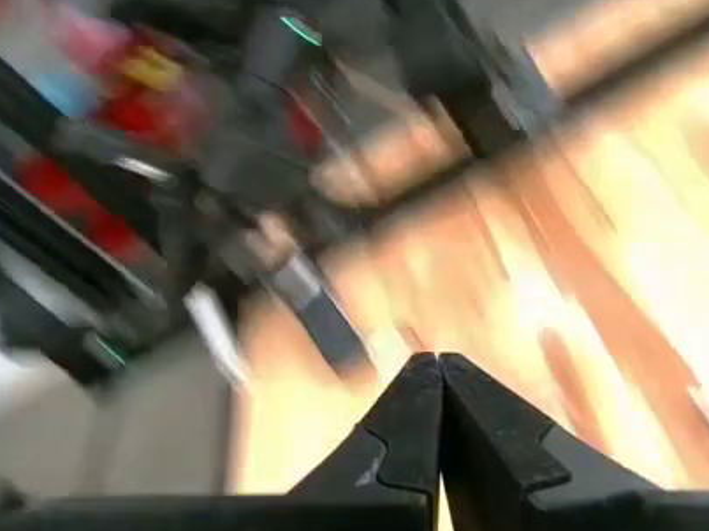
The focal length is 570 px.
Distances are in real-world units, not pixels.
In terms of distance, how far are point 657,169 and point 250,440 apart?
1.463 ft

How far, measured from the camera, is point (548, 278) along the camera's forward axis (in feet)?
1.547

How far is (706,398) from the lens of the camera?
13.50 inches

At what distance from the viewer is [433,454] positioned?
0.065 metres

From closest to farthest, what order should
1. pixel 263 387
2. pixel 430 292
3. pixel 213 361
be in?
pixel 430 292 → pixel 263 387 → pixel 213 361

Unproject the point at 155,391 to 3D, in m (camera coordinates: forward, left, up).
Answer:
(0.702, 0.240, -0.153)

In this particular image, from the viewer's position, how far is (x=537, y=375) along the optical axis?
422mm

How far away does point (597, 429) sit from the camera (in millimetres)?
370

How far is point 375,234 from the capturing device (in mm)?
647

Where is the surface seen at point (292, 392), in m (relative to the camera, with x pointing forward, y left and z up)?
(0.561, 0.059, -0.125)

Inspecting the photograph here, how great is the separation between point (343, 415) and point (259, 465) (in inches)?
3.71

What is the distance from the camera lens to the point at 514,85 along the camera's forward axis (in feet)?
1.949

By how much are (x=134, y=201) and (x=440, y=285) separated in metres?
0.329

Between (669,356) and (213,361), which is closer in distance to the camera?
(669,356)

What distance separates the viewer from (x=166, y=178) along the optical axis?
36.0 cm

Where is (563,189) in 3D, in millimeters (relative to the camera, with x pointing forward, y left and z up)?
(525, -196, 72)

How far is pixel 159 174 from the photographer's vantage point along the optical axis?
362mm

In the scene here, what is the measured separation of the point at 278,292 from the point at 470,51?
0.313 meters

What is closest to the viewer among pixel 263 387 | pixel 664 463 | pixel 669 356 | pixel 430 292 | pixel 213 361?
pixel 664 463

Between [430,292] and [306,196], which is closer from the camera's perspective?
[306,196]

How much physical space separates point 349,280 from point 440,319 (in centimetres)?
14.1

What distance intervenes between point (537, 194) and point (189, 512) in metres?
0.548

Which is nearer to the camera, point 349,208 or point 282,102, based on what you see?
point 282,102
